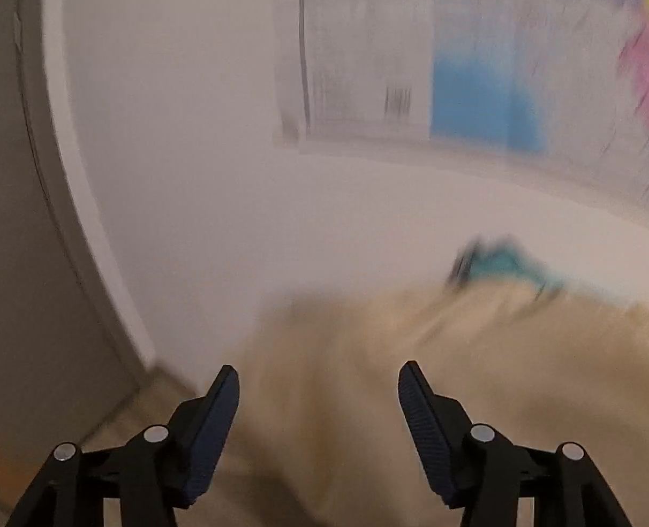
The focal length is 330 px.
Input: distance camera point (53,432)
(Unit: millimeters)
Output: 670 mm
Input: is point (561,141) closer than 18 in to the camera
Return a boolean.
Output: true
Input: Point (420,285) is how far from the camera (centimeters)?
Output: 33.7 cm
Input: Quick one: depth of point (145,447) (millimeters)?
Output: 62 mm
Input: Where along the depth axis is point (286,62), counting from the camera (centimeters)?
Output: 27.9 cm
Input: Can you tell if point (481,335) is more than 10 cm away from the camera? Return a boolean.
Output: true
